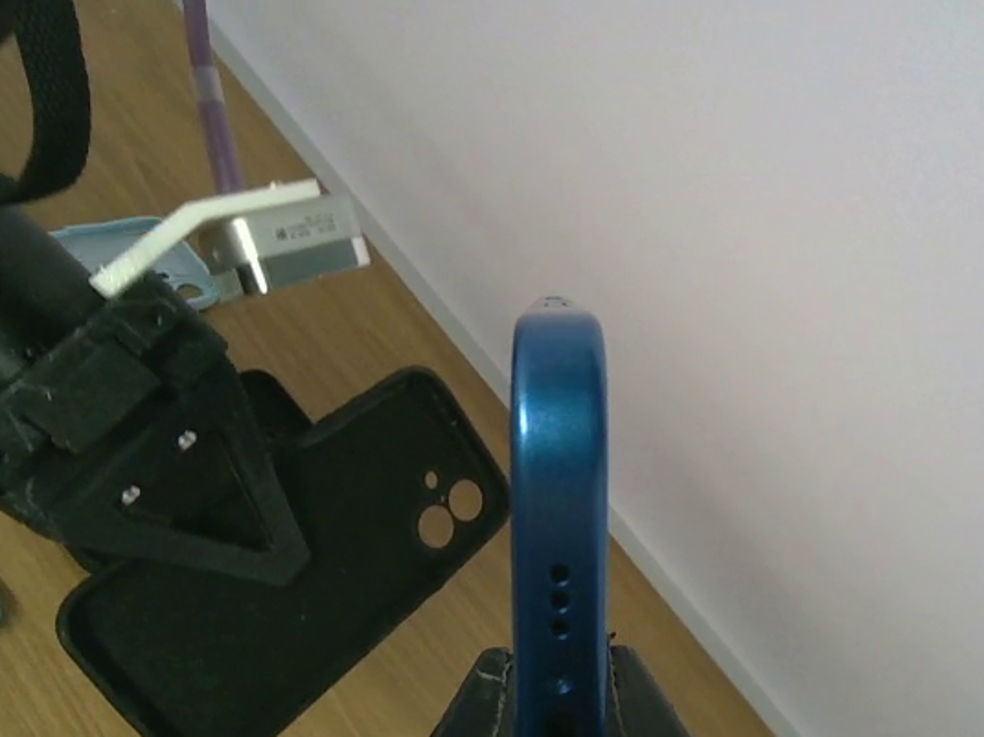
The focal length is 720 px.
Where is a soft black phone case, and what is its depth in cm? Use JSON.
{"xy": [210, 658], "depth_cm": 22.8}
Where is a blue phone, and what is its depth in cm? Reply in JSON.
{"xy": [558, 353], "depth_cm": 6.8}
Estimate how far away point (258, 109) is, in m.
0.603
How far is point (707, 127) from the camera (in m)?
0.419
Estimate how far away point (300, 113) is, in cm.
62.3
